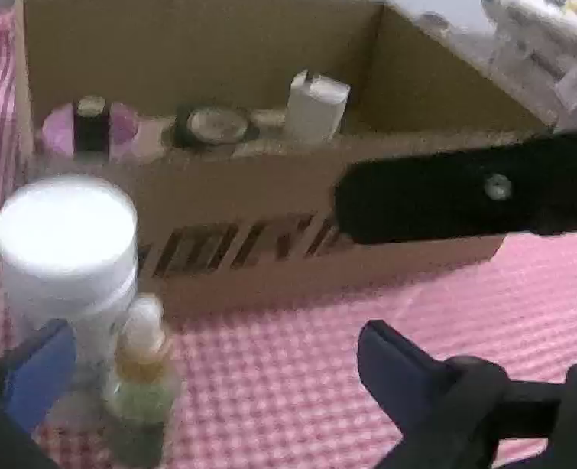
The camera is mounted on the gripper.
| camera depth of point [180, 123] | 17.2 inches |
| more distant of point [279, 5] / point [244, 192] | point [279, 5] |
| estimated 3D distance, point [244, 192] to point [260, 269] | 2.3 inches |
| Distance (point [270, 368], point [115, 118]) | 9.0 inches |
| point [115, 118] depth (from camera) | 16.2 inches |
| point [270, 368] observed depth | 11.9 inches |
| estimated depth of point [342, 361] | 12.4 inches |
